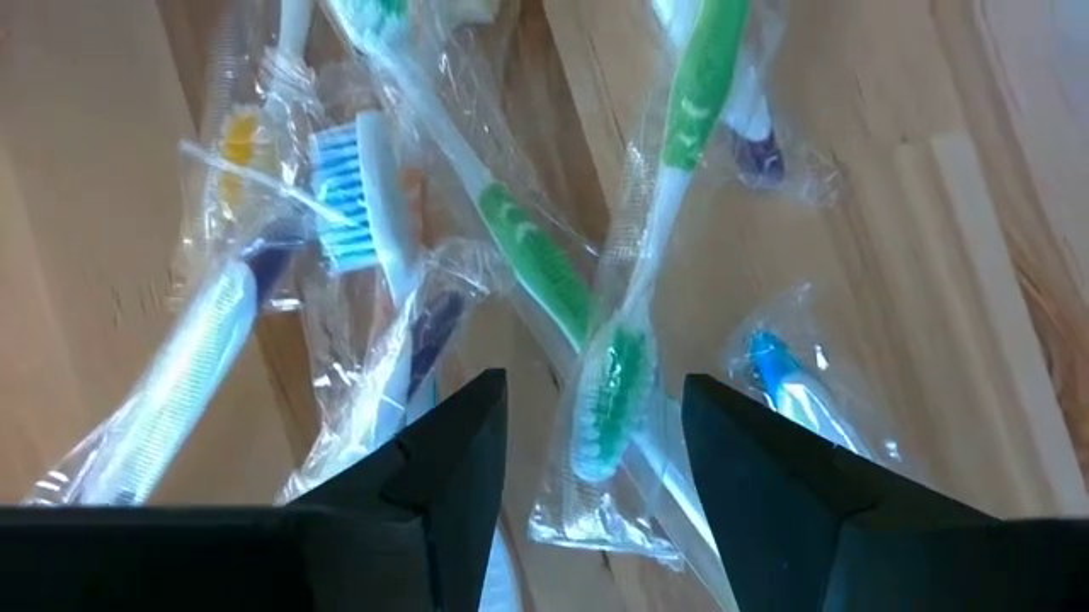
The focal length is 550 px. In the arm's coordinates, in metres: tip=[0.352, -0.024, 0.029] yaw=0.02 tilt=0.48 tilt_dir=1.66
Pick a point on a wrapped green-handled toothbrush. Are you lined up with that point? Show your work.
Wrapped green-handled toothbrush: pixel (623, 323)
Where the gripper would land: (598, 406)
Offset right in the image ~ 0.005 m
Offset up in the image ~ 0.016 m
Image right, in the arm's axes = (cos(yaw), sin(yaw)) = (cos(0.02), sin(0.02)) = (1.000, 0.020)
Image up, in the arm's axes = (-sin(yaw), cos(yaw)) = (-0.020, 1.000)
Move = offset right * image right + offset up * image up = 0.005 * (1.000, 0.020) + 0.016 * (-0.020, 1.000) = (0.005, 0.016) m
Target = tip + move = (0.352, -0.024) + (0.005, 0.016) = (0.357, -0.008) m
Distance to move = sqrt(0.005**2 + 0.016**2) = 0.017 m
Lined up (within 0.02 m)? 0.017 < 0.02, so yes
